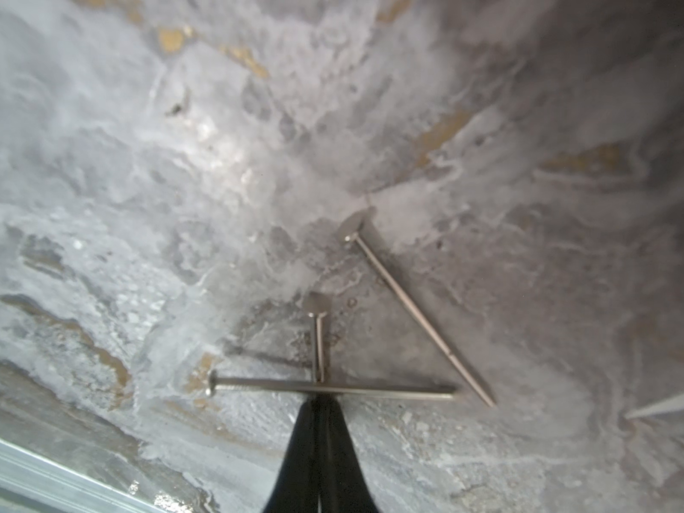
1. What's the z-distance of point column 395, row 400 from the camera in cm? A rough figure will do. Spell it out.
Nine centimetres.
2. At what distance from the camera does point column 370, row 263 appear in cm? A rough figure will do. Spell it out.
Seven centimetres.
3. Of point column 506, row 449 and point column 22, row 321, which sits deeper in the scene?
Point column 506, row 449.
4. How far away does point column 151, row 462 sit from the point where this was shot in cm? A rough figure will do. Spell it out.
Twelve centimetres.
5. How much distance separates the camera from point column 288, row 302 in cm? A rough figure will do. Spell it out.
Seven centimetres.
